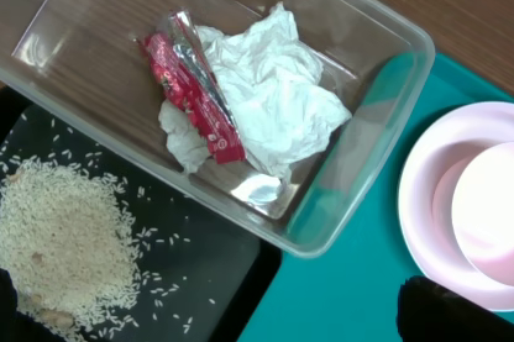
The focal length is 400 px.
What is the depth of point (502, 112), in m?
0.37
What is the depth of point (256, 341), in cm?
35.9
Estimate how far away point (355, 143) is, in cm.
32.4
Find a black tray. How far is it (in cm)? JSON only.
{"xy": [227, 262], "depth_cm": 36.2}
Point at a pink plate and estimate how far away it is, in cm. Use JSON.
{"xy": [488, 124], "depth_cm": 37.2}
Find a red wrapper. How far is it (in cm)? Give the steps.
Location: (184, 75)
Edges: (162, 24), (222, 162)
Size in pixels = sqrt((222 - 162)^2 + (162 - 24)^2) = 150 px
Real size: about 12.2 cm
Depth = focal length * real size / size in pixels = 400 * 12.2 / 150 = 32.5 cm
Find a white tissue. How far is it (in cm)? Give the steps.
Location: (288, 112)
Edges: (253, 25), (307, 157)
Size in pixels = sqrt((307 - 253)^2 + (157 - 25)^2) = 143 px
Real size: about 12.3 cm
Depth = focal length * real size / size in pixels = 400 * 12.3 / 143 = 34.4 cm
